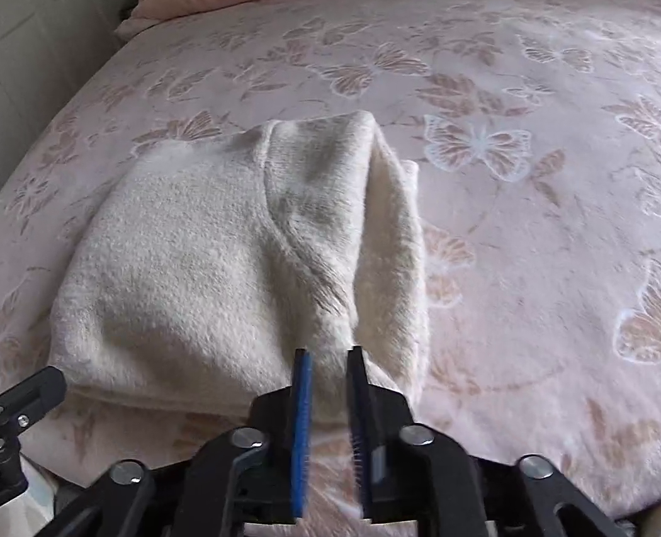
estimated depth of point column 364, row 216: 24 centimetres
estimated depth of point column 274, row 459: 7 centimetres
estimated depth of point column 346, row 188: 23 centimetres
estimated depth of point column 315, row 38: 55 centimetres
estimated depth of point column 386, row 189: 24 centimetres
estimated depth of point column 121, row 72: 64 centimetres
